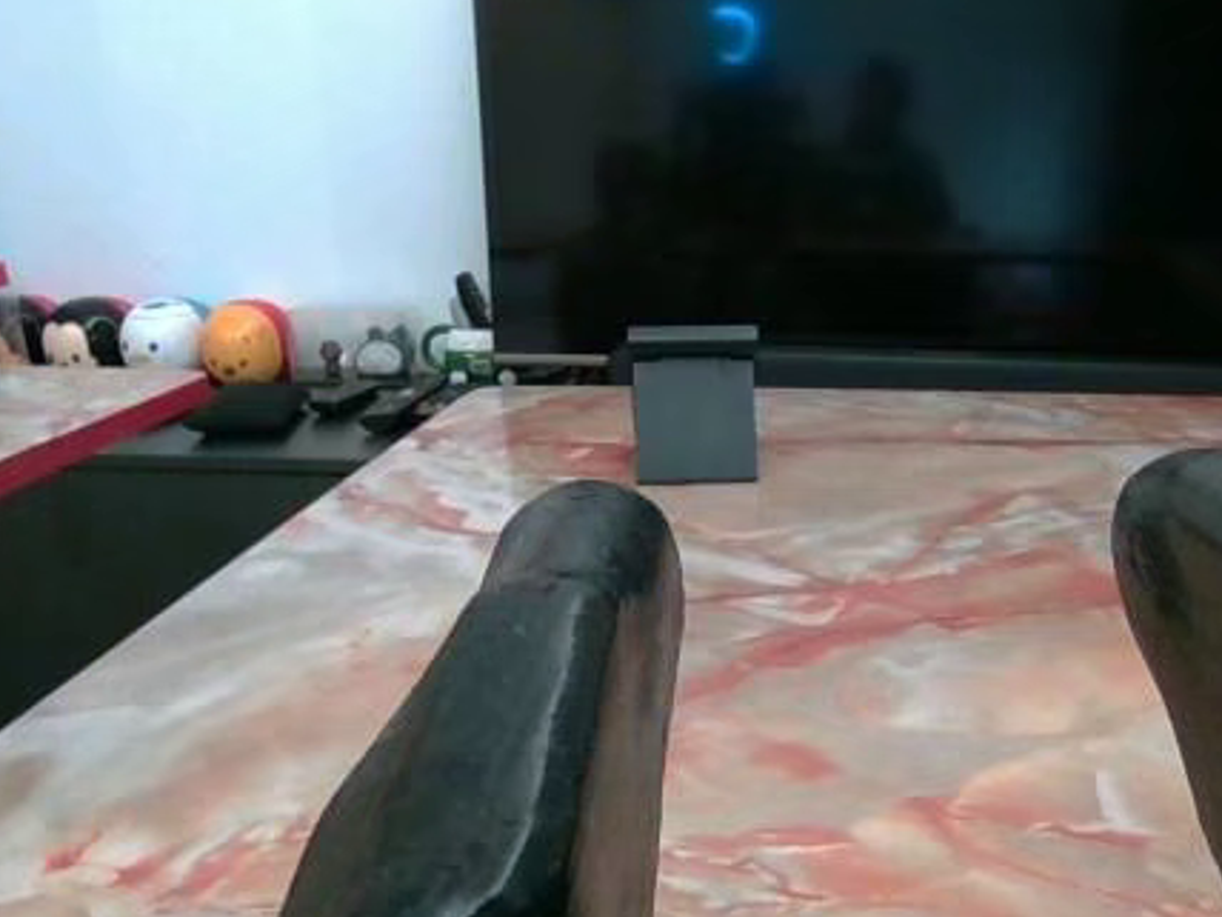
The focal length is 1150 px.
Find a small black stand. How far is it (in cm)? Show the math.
Location: (695, 398)
Edges: (633, 406), (756, 403)
Size in the image = sqrt((756 - 633)^2 + (406 - 403)^2) = 123 px
Real size ≈ 6.6 cm
Depth = focal length * real size / size in the image = 1150 * 6.6 / 123 = 61.7 cm
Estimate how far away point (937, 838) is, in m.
0.310
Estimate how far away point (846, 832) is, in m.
0.311
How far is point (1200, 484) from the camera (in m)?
0.089
